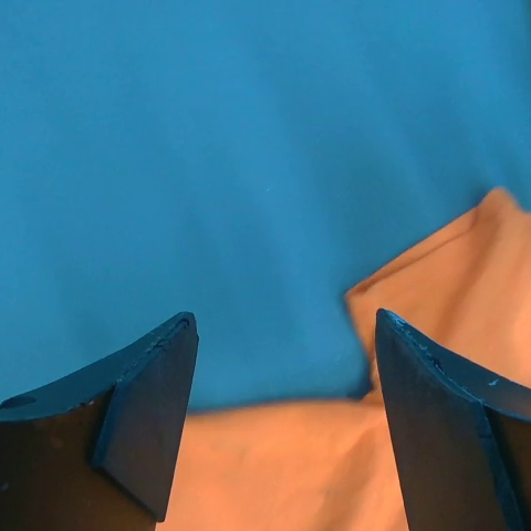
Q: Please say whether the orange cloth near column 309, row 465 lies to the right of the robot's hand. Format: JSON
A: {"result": true}
